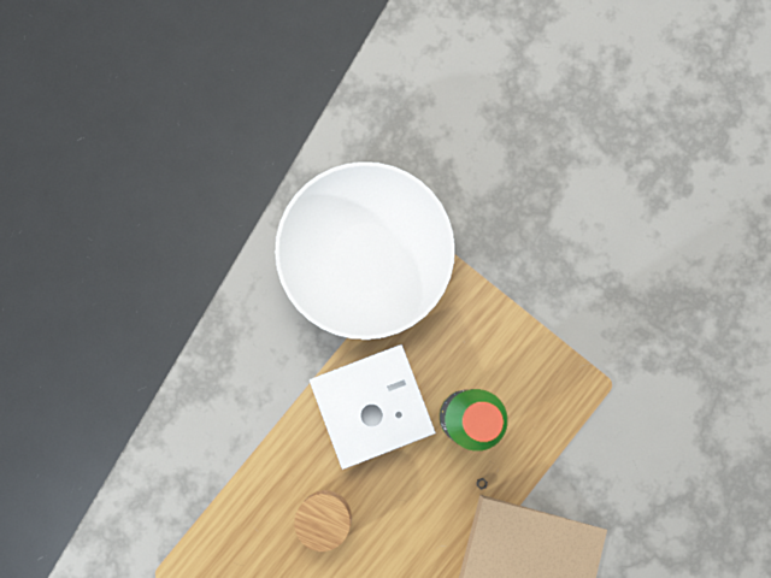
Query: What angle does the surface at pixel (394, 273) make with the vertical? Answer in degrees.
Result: 87 deg.
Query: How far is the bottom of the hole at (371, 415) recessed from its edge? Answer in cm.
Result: 2.5 centimeters.
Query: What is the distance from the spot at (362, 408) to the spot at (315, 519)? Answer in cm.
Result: 10.7 centimeters.
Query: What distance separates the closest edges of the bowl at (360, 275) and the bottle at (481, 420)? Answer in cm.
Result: 7.2 centimeters.
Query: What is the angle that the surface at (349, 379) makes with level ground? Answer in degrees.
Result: 0 deg.
